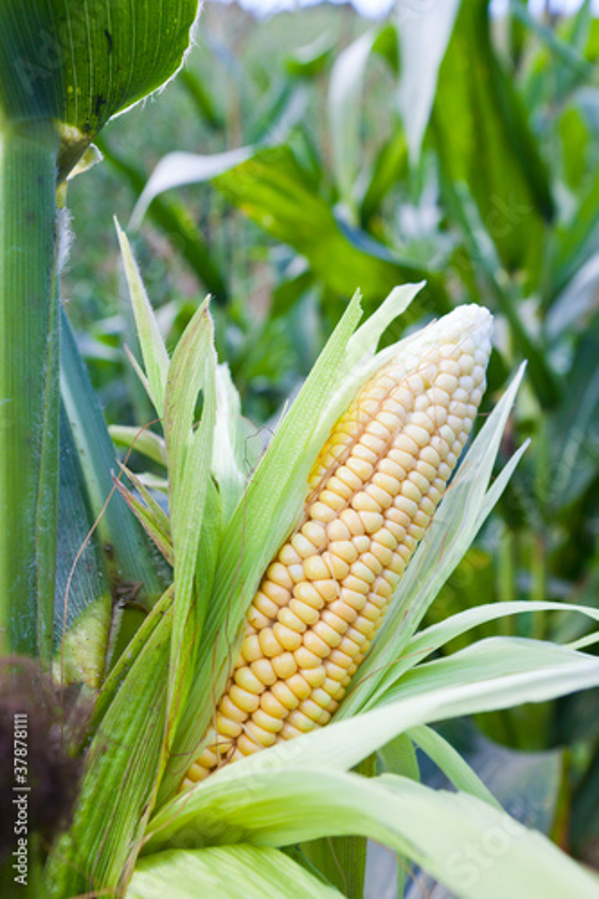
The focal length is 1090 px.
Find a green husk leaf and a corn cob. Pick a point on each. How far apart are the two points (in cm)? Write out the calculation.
Green husk leaf: at (189, 491), depth ≈ 31.7 cm
Corn cob: at (351, 540), depth ≈ 34.0 cm
Offset in the image plane ≈ 5.1 cm
Depth offset = 34.0 − 31.7 = 2.3 cm
Distance = √(offset in the image plane² + depth offset²) = √(5.1² + 2.3²) = 5.6 cm
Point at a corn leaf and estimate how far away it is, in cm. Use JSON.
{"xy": [258, 533], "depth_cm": 33.8}
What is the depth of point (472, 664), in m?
0.341
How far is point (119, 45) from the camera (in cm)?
29.9
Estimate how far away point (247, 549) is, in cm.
33.8
